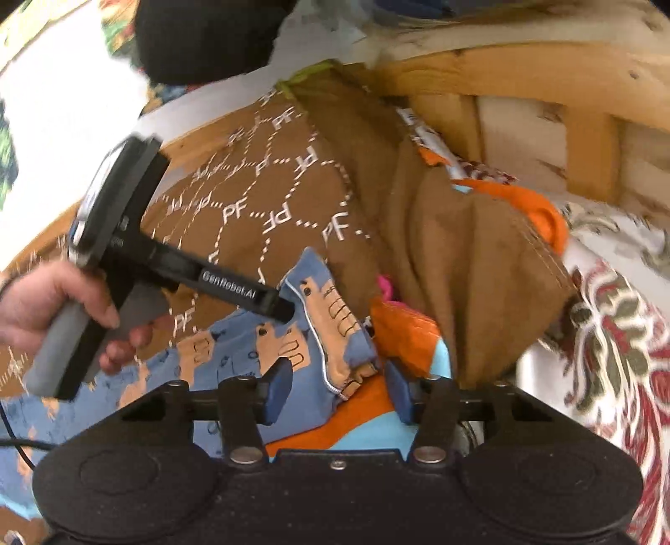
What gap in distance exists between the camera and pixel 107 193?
0.129 m

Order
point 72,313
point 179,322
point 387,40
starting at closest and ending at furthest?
1. point 72,313
2. point 179,322
3. point 387,40

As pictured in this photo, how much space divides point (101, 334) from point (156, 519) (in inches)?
6.89

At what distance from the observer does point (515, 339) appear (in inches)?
4.39

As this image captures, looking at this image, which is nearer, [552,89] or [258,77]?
[552,89]

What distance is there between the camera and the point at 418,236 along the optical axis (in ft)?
0.497

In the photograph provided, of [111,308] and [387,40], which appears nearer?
[111,308]

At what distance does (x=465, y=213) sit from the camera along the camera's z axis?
0.139 m

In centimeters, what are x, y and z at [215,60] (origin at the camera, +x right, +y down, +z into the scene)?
(-15.7, -28.9, 29.6)

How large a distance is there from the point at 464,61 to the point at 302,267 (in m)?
0.271

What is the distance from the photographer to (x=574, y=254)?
0.111 m

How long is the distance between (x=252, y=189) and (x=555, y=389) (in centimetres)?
34.4

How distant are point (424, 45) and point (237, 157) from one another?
312 mm

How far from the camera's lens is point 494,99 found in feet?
0.850

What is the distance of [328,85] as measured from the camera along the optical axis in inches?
14.60

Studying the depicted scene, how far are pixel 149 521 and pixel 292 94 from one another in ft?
1.532

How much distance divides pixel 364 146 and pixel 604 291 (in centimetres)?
26.9

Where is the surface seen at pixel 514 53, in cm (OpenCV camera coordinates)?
(15.2, -20.5, 18.2)

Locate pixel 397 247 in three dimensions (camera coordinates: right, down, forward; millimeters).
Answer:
(32, -23, 171)

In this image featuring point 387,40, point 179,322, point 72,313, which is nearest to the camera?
point 72,313

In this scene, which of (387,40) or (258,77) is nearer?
(387,40)

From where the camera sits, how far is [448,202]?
15.0 centimetres

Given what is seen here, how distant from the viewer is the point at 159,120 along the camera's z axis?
50.3cm
